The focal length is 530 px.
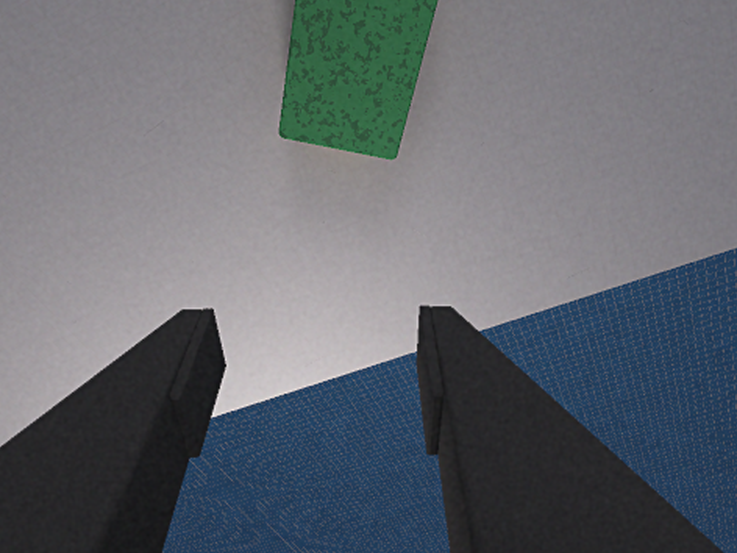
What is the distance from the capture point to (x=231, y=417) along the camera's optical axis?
1.75 metres

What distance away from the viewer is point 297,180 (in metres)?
0.36

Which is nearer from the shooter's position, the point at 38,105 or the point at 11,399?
the point at 38,105

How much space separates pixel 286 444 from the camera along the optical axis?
182.5 cm

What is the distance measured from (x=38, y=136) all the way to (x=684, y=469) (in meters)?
2.21

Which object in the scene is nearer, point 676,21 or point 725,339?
point 676,21

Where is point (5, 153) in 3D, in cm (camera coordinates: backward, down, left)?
(-34.5, -8.0, 23.8)

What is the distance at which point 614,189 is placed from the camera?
0.36m

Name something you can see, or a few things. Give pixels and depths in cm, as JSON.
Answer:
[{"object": "sponge", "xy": [356, 57], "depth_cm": 27.7}]

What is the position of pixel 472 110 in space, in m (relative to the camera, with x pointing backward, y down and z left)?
(-0.332, -0.104, -0.065)

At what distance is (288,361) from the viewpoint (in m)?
0.46

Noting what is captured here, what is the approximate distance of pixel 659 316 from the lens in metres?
1.51

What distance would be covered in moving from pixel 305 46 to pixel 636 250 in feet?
0.91

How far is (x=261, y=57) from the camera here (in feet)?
1.02

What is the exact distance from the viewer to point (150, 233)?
1.250ft

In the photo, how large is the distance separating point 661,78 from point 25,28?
14.75 inches

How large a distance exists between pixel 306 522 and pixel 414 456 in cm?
57.3

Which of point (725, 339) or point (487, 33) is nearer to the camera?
point (487, 33)
